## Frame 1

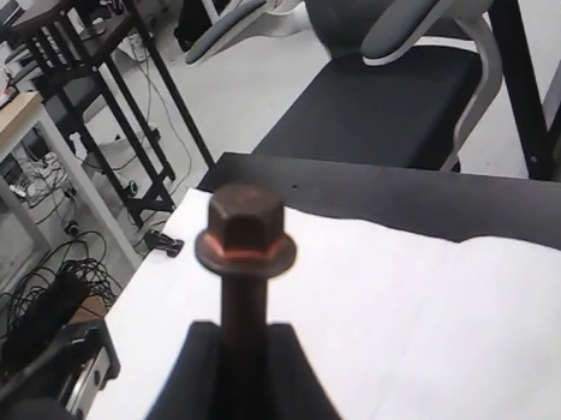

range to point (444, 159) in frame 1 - 1059 mm
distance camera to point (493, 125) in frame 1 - 1585 mm
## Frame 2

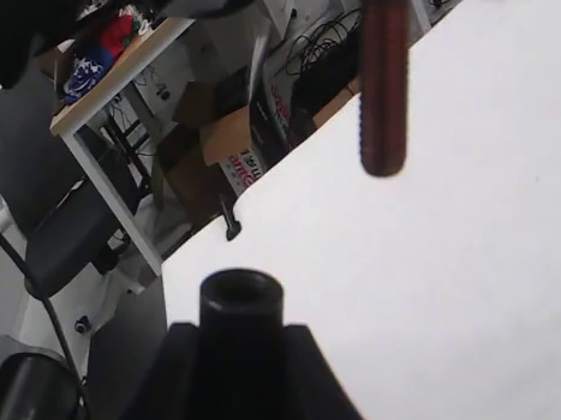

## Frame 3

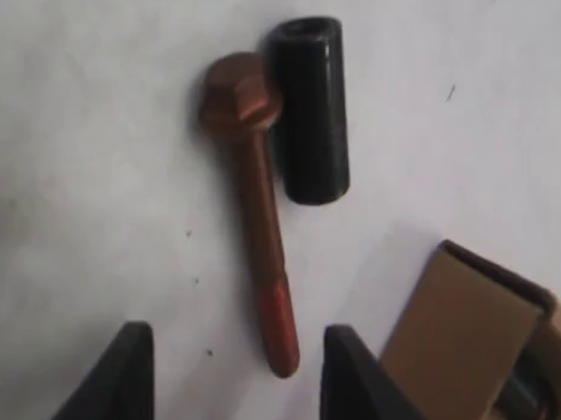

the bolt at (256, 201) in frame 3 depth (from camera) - 135 mm
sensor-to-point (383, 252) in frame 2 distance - 455 mm
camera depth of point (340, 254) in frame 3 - 168 mm
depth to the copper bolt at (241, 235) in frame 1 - 94 mm
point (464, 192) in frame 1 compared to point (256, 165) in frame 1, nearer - point (464, 192) in frame 1
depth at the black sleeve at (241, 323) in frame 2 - 96 mm
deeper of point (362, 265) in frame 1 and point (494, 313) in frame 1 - point (362, 265) in frame 1
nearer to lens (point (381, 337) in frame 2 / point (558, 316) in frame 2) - point (558, 316) in frame 2
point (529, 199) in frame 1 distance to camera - 451 mm
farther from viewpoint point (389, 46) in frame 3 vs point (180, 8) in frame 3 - point (389, 46) in frame 3
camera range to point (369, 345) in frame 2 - 404 mm
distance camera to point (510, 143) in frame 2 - 460 mm
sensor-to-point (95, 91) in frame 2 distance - 1002 mm
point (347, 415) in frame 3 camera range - 107 mm
